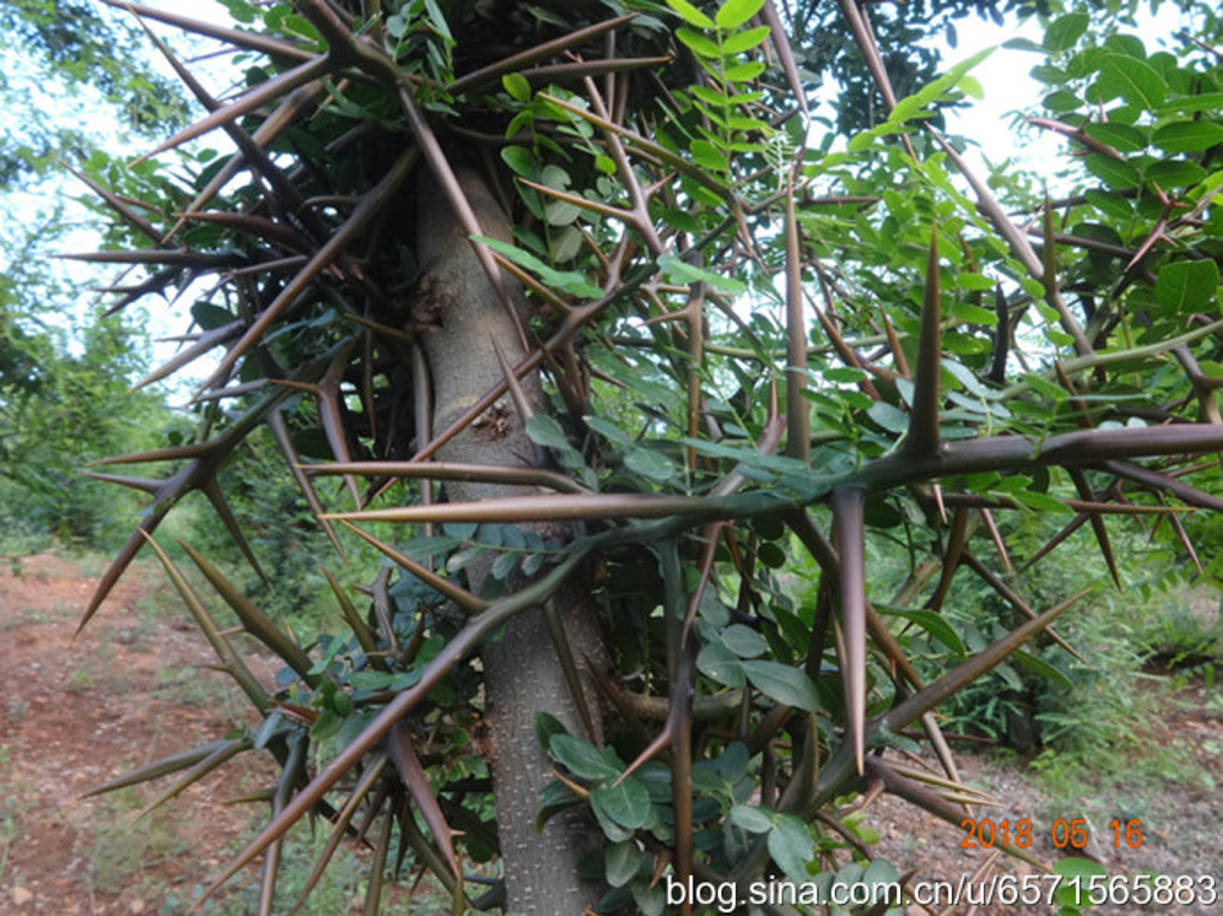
Out of the long sharp thorn located at column 853, row 608 and the tree trunk, which is closer in? The long sharp thorn
Camera distance of the spot at column 429, row 213? 38.2 in
Find the distance between the spot at column 396, row 411 and the camera. 40.3 in
Depth of the spot at column 369, row 298 from the viewer? 37.6 in
camera to the spot at column 642, row 663 distance pls 35.6 in
